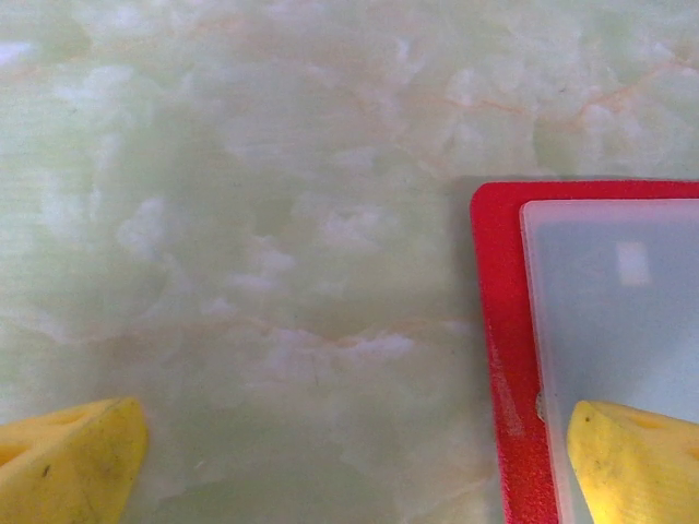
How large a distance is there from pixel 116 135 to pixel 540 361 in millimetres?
119

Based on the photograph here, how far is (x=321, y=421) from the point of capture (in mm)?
100

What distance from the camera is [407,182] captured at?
11.3 centimetres

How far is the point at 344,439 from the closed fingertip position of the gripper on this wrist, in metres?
0.01

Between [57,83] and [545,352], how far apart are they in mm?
140

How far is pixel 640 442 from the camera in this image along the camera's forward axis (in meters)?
0.07

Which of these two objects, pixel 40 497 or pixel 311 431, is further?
pixel 311 431

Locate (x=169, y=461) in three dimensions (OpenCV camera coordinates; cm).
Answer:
(-4.0, 4.4, 9.5)

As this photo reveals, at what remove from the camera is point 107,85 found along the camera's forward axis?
0.11 m

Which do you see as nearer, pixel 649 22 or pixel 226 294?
pixel 226 294

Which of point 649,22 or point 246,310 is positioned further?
point 649,22

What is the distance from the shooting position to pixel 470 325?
10.7 centimetres

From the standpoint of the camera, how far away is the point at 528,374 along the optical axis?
4.02 inches

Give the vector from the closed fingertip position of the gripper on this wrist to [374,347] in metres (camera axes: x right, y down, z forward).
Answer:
(0.005, -0.009, 0.009)

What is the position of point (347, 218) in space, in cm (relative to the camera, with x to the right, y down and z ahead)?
(0.0, -1.1, 10.9)

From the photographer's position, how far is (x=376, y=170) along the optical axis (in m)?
0.11

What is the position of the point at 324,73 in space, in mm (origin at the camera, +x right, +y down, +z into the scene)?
(-7, -51, 117)

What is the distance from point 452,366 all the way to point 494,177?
52 millimetres

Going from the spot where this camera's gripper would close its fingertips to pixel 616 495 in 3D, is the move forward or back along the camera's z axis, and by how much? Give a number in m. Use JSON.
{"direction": "back", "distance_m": 0.017}

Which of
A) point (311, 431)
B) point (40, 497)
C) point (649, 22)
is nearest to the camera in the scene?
point (40, 497)

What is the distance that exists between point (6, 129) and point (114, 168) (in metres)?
0.03

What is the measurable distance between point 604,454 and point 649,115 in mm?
99

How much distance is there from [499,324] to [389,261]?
0.03 meters

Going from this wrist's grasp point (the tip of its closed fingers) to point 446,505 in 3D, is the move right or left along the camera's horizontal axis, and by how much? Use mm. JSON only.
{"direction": "right", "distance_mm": 21}

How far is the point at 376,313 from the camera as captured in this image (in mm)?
106

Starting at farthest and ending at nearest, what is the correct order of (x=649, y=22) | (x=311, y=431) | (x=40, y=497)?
1. (x=649, y=22)
2. (x=311, y=431)
3. (x=40, y=497)

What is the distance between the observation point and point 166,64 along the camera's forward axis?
4.43 inches
